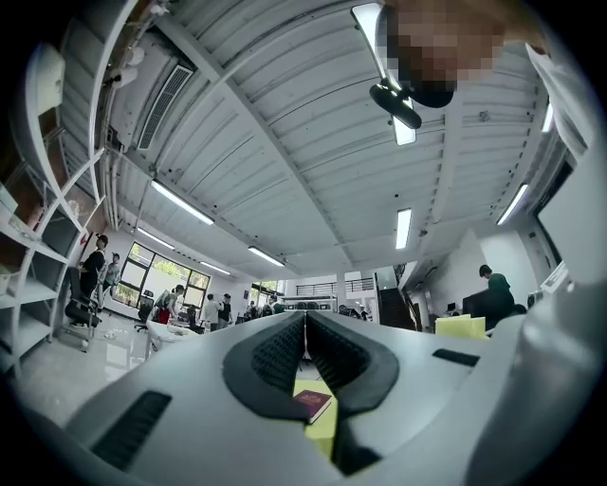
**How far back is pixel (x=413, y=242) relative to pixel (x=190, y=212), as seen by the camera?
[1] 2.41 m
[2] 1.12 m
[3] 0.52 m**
[2]

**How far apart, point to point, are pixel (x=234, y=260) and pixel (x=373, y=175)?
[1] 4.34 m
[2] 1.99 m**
[1]

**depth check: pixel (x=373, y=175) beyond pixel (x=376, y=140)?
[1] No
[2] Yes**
[2]

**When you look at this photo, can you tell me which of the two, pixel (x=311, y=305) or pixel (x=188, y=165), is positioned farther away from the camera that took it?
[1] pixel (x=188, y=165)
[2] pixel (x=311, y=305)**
[2]

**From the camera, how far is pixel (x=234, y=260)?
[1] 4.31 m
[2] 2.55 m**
[1]

